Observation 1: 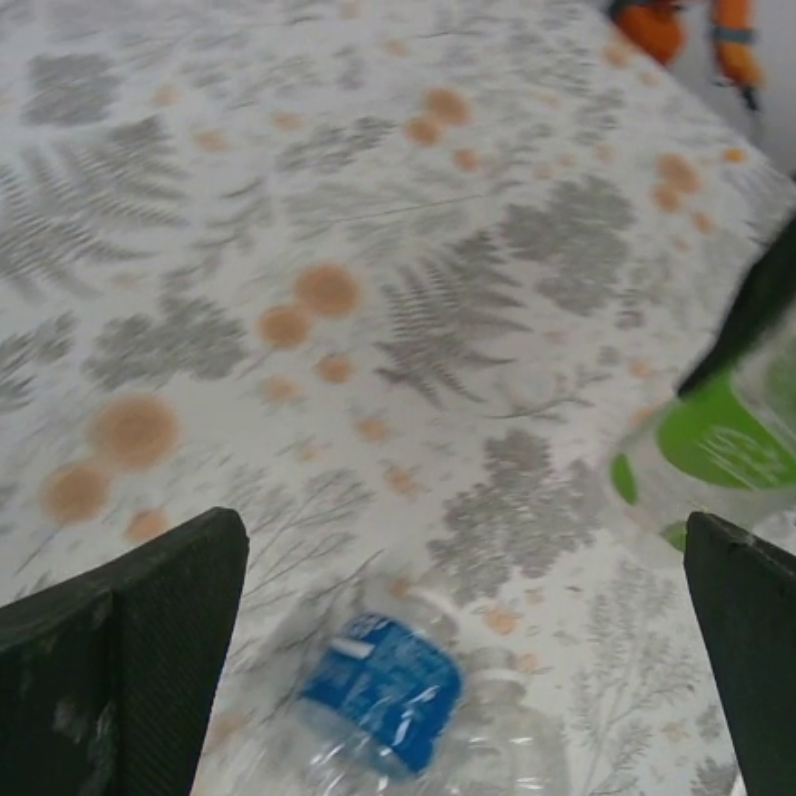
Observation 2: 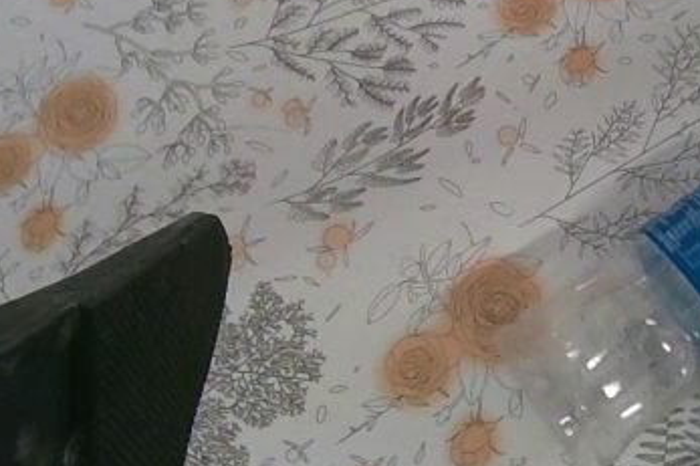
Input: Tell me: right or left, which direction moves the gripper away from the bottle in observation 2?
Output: left
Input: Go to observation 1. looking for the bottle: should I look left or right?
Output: right
